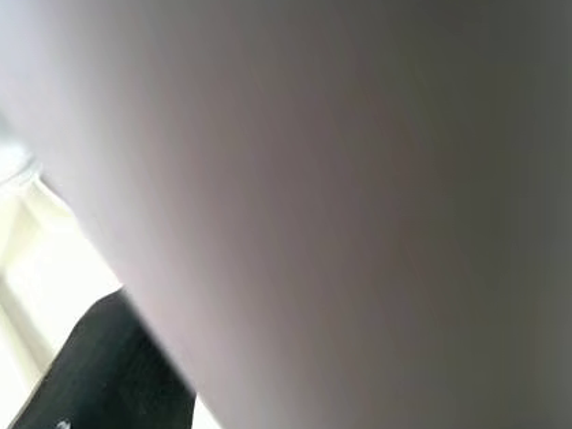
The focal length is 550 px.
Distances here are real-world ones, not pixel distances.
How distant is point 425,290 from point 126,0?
36 millimetres

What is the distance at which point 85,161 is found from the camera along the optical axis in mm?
56

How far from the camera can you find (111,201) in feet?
0.191

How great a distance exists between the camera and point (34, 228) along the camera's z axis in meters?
0.250

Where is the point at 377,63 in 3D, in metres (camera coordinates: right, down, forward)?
(0.007, -0.012, 0.042)

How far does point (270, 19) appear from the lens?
4.2cm

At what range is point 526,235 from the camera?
5.1 cm

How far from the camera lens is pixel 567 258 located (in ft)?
0.177

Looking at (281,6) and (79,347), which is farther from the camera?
(79,347)

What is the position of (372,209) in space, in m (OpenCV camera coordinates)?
(0.007, 0.000, 0.047)

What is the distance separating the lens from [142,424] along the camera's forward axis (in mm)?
67

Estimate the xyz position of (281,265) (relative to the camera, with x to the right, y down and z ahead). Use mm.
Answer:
(0, 5, 52)

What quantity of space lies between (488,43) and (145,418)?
0.057m

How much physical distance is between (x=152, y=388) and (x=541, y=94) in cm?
5.5

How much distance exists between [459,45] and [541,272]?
2.5 cm

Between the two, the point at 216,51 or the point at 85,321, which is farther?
the point at 85,321

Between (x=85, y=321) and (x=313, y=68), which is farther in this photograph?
(x=85, y=321)

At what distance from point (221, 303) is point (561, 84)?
1.52 inches

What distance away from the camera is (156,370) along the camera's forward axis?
7.0 cm

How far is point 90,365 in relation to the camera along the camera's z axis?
0.213 ft
